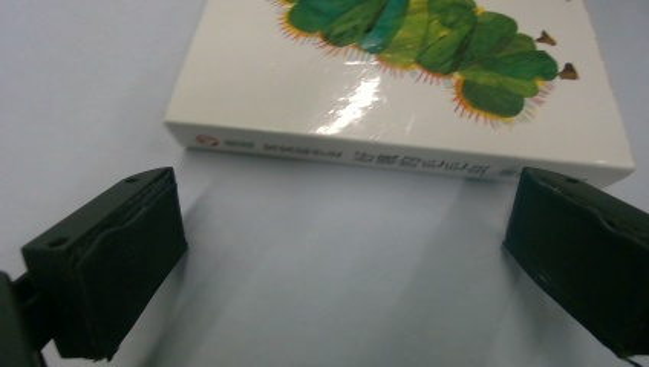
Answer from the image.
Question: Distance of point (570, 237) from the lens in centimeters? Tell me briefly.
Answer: Point (570, 237) has a depth from the camera of 6.8 centimeters.

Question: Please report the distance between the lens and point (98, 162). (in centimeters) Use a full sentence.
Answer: The distance from the camera to point (98, 162) comes out to 10.5 centimeters.

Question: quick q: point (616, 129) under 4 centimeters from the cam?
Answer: no

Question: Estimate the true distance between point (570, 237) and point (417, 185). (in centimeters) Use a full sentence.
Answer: A straight line from point (570, 237) to point (417, 185) would be 4.3 centimeters long.

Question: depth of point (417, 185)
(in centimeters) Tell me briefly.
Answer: Point (417, 185) is at a depth of 10.3 centimeters.

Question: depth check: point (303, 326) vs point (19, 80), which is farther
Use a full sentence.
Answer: When point (303, 326) and point (19, 80) are compared by camera distance, the farther is point (19, 80).

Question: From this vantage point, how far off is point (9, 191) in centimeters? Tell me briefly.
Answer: The distance from the camera to point (9, 191) is 10.1 centimeters.

